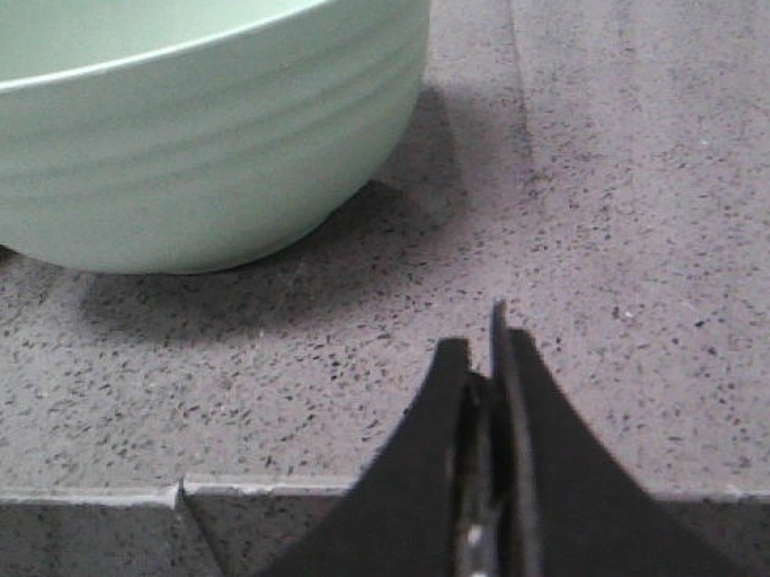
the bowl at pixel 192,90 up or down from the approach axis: up
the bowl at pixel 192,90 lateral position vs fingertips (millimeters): 76 left
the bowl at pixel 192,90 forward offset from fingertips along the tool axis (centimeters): 9.7
